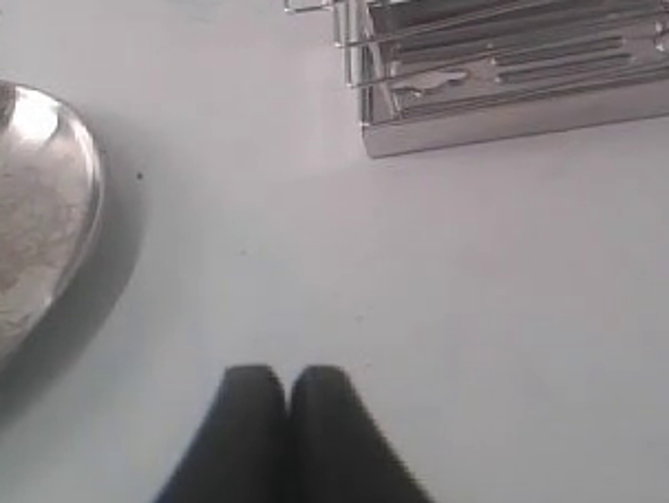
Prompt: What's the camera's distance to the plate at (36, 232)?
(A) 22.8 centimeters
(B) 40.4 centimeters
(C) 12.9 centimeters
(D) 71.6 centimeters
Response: (B)

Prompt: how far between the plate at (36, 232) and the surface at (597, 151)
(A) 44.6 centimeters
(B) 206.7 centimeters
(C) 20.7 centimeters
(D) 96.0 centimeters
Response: (C)

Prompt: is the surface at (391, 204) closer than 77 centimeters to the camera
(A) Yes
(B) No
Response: (A)

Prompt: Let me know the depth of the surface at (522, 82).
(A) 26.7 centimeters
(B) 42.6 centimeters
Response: (B)

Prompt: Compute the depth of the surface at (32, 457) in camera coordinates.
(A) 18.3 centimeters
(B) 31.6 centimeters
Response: (B)

